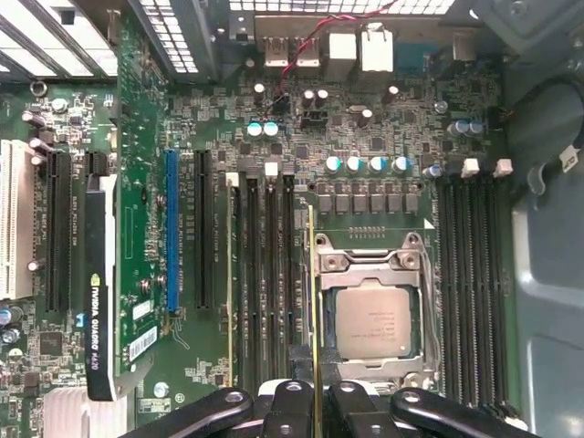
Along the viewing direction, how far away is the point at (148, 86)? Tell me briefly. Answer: 169 millimetres from the camera.
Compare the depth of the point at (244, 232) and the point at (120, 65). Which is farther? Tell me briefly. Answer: That's the point at (244, 232).
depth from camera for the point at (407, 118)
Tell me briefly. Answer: I'd say 221 millimetres.
